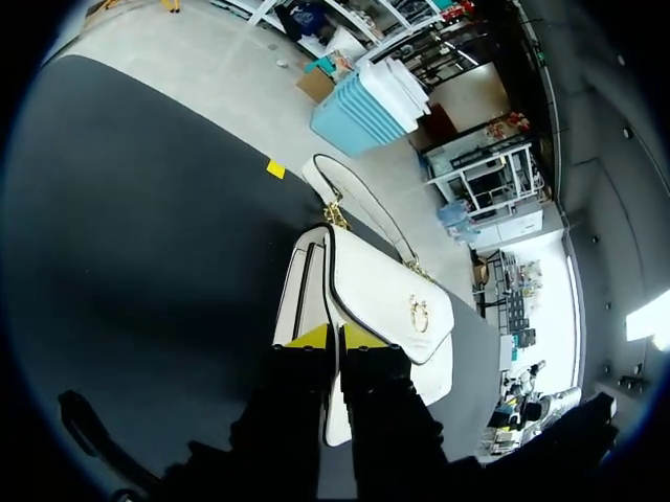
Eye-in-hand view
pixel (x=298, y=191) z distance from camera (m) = 0.2
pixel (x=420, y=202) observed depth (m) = 2.8
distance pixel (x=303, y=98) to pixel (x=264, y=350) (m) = 1.9
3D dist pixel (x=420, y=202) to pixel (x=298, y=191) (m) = 2.9
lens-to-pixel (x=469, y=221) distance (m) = 3.2
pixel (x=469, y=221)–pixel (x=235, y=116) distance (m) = 3.6
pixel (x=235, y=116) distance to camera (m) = 1.0
